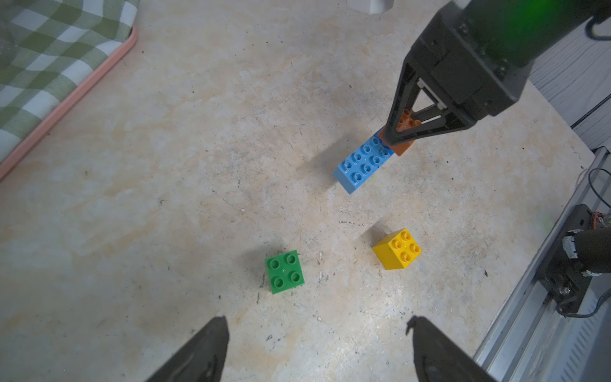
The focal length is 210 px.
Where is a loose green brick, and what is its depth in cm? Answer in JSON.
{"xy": [284, 271], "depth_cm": 20.1}
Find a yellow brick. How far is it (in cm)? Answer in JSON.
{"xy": [396, 248], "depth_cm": 23.5}
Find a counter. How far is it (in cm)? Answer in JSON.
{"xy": [198, 132], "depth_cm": 26.0}
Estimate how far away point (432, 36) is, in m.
0.122
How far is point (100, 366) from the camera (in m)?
0.180
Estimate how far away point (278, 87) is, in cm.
30.8
